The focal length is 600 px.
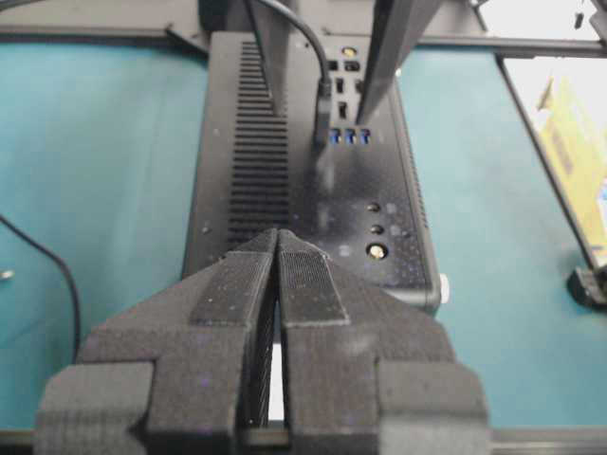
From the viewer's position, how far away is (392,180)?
321 millimetres

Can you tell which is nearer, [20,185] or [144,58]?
[20,185]

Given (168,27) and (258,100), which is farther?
(168,27)

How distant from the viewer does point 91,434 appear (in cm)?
7.2

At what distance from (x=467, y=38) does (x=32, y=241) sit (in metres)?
0.562

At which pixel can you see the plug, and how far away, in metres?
(322, 118), 0.324 metres

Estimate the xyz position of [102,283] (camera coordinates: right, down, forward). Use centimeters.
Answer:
(-15.6, 5.0, 49.6)

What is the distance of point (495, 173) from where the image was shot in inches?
24.05

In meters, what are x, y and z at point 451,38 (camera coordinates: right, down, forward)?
(0.200, -0.232, 0.755)

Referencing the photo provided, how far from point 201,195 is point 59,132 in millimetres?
372

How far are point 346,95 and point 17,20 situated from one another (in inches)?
21.84

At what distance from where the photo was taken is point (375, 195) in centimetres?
31.3

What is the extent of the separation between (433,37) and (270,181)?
1.706 ft

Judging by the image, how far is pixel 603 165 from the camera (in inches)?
25.72

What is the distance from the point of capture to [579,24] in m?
0.836

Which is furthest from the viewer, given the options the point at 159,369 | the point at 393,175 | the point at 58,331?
the point at 58,331

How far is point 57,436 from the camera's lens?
72 mm

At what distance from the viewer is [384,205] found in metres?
0.309
